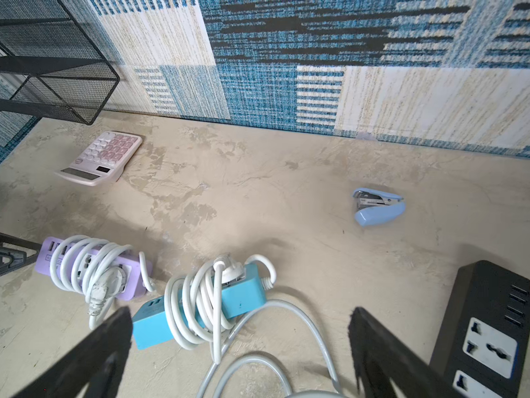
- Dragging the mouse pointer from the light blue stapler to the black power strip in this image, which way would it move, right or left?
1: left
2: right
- 2
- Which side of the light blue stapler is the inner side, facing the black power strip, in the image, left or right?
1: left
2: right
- 2
